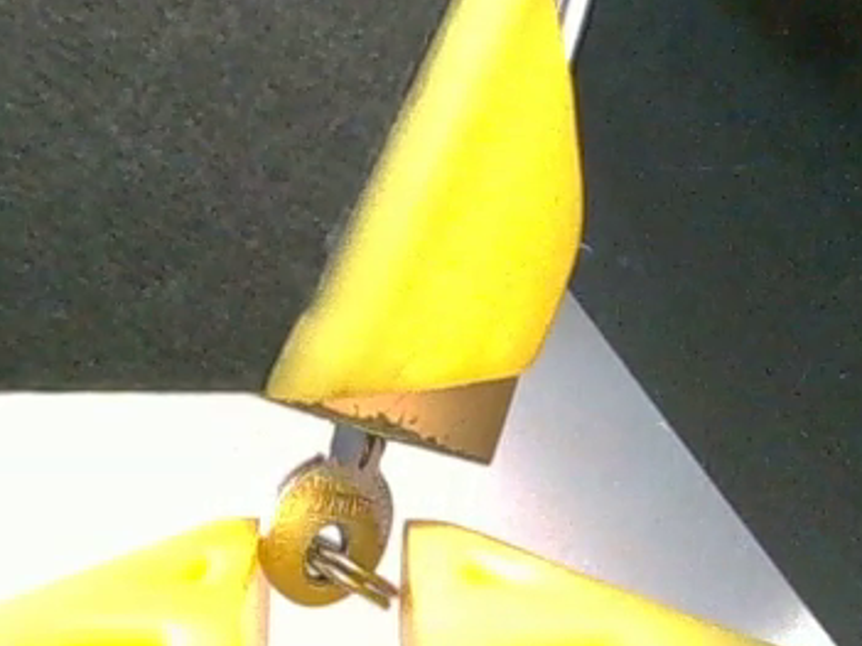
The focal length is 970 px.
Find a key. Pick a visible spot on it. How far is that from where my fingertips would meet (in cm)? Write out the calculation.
Where the fingertips would meet: at (338, 566), depth ~ 9.4 cm
Key: at (325, 539), depth ~ 8.9 cm
Forward = object depth - fingertip depth = 8.9 - 9.4 = -0.5 cm
Right of the fingertips ~ -0.1 cm
Down from the fingertips ~ -0.4 cm
Total distance = sqrt(forward**2 + right**2 + down**2) = sqrt((-0.5)**2 + (-0.1)**2 + (-0.4)**2) = 0.6 cm
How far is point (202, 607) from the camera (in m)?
0.072
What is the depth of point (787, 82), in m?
0.118
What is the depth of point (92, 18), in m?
0.051
